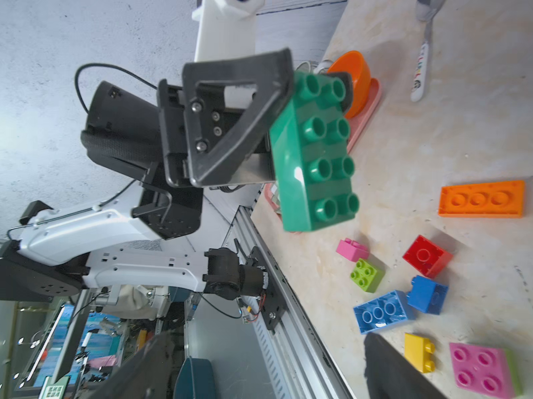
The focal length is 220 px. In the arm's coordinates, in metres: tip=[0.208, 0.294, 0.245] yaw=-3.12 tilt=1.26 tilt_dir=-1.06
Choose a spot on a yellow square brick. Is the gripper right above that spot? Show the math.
Yellow square brick: at (419, 348)
Going straight down, the gripper lands at: (462, 349)
Error right in the picture ≈ -0.045 m
Error up in the picture ≈ 0.002 m
Picture right, in the arm's axes = (cos(yaw), sin(yaw)) = (cos(-3.12), sin(-3.12)) = (-1.000, -0.022)
Picture up, in the arm's axes = (-sin(yaw), cos(yaw)) = (0.022, -1.000)
Move = error right × picture right + error up × picture up = -0.045 × (-1.000, -0.022) + 0.002 × (0.022, -1.000) = (0.045, -0.001) m
Target = tip + move = (0.208, 0.294) + (0.045, -0.001) = (0.253, 0.293) m
Distance to move = √(0.045² + (-0.001)²) = 0.045 m
Lined up (within 0.02 m)? 0.045 ≥ 0.02, so no
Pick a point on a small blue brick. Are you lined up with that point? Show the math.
Small blue brick: at (426, 297)
Going straight down, the gripper lands at: (462, 349)
Error right in the picture ≈ -0.017 m
Error up in the picture ≈ 0.043 m
Picture right, in the arm's axes = (cos(yaw), sin(yaw)) = (cos(-3.12), sin(-3.12)) = (-1.000, -0.022)
Picture up, in the arm's axes = (-sin(yaw), cos(yaw)) = (0.022, -1.000)
Move = error right × picture right + error up × picture up = -0.017 × (-1.000, -0.022) + 0.043 × (0.022, -1.000) = (0.018, -0.043) m
Target = tip + move = (0.208, 0.294) + (0.018, -0.043) = (0.226, 0.251) m
Distance to move = √(0.018² + (-0.043)²) = 0.047 m
Lined up (within 0.02 m)? 0.047 ≥ 0.02, so no
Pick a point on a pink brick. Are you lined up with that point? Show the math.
Pink brick: at (350, 250)
Going straight down, the gripper lands at: (462, 349)
Error right in the picture ≈ -0.095 m
Error up in the picture ≈ 0.115 m
Picture right, in the arm's axes = (cos(yaw), sin(yaw)) = (cos(-3.12), sin(-3.12)) = (-1.000, -0.022)
Picture up, in the arm's axes = (-sin(yaw), cos(yaw)) = (0.022, -1.000)
Move = error right × picture right + error up × picture up = -0.095 × (-1.000, -0.022) + 0.115 × (0.022, -1.000) = (0.098, -0.113) m
Target = tip + move = (0.208, 0.294) + (0.098, -0.113) = (0.306, 0.181) m
Distance to move = √(0.098² + (-0.113)²) = 0.150 m
Lined up (within 0.02 m)? 0.150 ≥ 0.02, so no
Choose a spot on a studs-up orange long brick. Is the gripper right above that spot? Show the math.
Studs-up orange long brick: at (486, 200)
Going straight down, the gripper lands at: (462, 349)
Error right in the picture ≈ 0.057 m
Error up in the picture ≈ 0.120 m
Picture right, in the arm's axes = (cos(yaw), sin(yaw)) = (cos(-3.12), sin(-3.12)) = (-1.000, -0.022)
Picture up, in the arm's axes = (-sin(yaw), cos(yaw)) = (0.022, -1.000)
Move = error right × picture right + error up × picture up = 0.057 × (-1.000, -0.022) + 0.120 × (0.022, -1.000) = (-0.054, -0.121) m
Target = tip + move = (0.208, 0.294) + (-0.054, -0.121) = (0.154, 0.173) m
Distance to move = √((-0.054)² + (-0.121)²) = 0.133 m
Lined up (within 0.02 m)? 0.133 ≥ 0.02, so no
